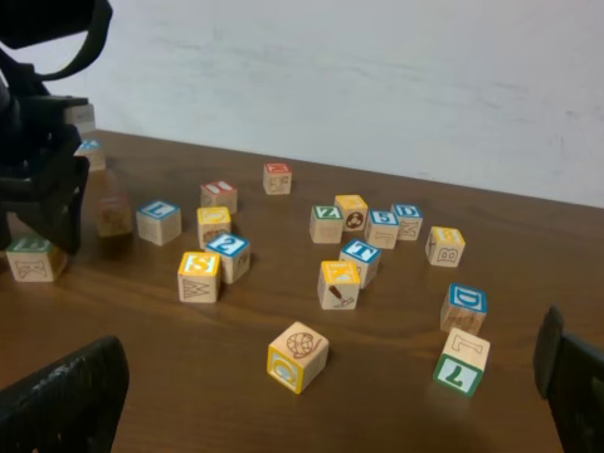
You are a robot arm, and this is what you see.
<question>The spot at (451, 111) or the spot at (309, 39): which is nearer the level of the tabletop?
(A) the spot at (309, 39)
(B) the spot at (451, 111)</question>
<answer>(B)</answer>
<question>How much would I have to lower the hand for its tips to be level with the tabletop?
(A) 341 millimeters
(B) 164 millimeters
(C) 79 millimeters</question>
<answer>(B)</answer>
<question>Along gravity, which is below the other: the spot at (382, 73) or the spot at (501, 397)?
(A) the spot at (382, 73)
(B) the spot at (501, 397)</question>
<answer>(B)</answer>
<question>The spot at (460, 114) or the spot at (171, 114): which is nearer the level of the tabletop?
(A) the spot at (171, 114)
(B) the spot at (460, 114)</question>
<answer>(A)</answer>
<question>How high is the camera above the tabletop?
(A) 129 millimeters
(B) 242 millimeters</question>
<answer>(B)</answer>
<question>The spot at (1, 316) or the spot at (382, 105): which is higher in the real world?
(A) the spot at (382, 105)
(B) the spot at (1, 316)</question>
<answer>(A)</answer>
